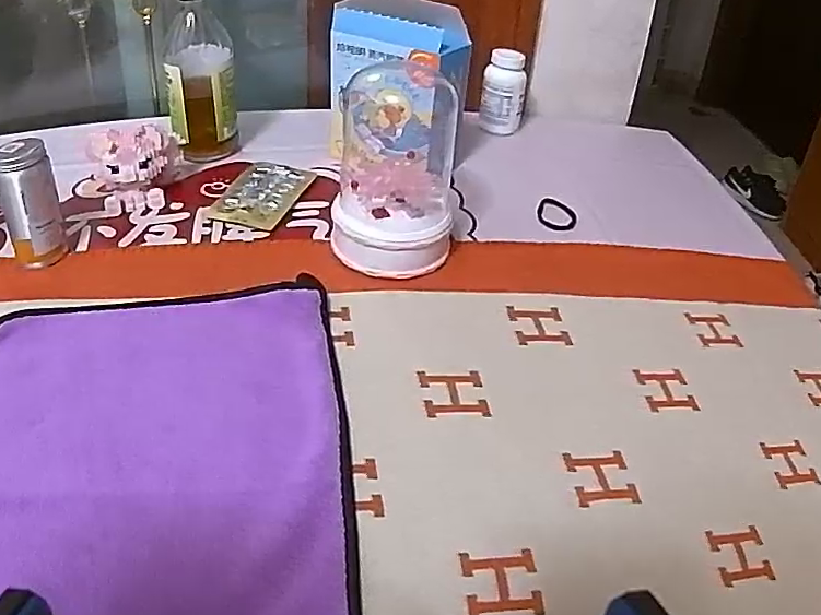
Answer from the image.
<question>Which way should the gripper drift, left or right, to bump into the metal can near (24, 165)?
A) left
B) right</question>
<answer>A)</answer>
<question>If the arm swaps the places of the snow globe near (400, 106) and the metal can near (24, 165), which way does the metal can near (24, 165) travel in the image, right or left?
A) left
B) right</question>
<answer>B)</answer>
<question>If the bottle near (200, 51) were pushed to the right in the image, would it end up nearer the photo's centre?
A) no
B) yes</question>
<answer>B)</answer>
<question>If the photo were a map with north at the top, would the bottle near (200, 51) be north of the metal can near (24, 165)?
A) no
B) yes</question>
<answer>B)</answer>
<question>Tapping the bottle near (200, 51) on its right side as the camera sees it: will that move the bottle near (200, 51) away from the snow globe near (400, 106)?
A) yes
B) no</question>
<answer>A)</answer>
